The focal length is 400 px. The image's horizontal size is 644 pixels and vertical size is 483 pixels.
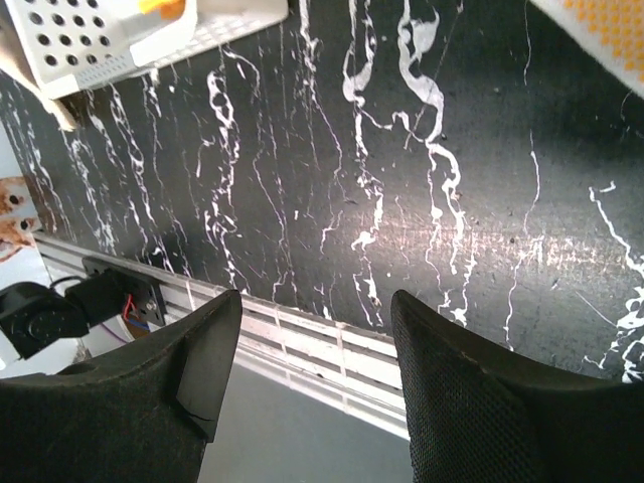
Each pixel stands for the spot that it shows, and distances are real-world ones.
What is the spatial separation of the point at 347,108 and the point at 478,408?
0.216 metres

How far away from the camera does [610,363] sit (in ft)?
0.692

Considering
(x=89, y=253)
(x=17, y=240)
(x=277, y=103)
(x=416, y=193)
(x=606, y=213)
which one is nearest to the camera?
(x=606, y=213)

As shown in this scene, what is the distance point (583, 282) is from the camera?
0.672ft

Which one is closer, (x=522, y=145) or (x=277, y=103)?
(x=522, y=145)

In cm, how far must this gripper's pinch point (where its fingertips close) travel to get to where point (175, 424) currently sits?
7.5

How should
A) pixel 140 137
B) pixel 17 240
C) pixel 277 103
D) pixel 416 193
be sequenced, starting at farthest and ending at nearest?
pixel 17 240
pixel 140 137
pixel 277 103
pixel 416 193

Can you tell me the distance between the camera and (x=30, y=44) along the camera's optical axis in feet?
0.984

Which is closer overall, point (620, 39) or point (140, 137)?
point (620, 39)

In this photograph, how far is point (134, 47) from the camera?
0.724 ft

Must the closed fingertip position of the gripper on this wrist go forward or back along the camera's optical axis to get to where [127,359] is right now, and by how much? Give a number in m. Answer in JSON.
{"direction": "back", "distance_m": 0.070}

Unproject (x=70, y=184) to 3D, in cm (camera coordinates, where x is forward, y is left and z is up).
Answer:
(55.1, 35.5, 8.6)

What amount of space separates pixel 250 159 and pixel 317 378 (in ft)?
0.683

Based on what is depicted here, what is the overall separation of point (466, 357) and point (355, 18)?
0.695 feet

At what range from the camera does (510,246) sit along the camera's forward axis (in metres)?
0.220

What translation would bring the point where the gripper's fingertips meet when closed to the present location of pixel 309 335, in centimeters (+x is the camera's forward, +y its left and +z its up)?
(20.7, 0.9, -6.1)

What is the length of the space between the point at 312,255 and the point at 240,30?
6.54 inches

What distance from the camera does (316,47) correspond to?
0.813 feet

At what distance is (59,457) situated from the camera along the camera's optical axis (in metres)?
0.051

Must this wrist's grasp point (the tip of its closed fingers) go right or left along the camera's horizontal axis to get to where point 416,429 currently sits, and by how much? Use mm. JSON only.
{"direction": "right", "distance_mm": 29}

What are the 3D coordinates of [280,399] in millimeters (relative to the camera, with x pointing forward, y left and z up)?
(419, 45, -164)

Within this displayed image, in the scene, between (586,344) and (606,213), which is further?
(586,344)

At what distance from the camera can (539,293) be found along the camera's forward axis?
0.220 meters

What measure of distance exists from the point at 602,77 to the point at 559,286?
0.342 feet

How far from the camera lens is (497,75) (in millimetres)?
194

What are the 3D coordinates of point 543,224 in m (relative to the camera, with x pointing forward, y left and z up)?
(0.206, -0.116, 0.011)

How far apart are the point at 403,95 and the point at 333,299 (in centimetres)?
16.5
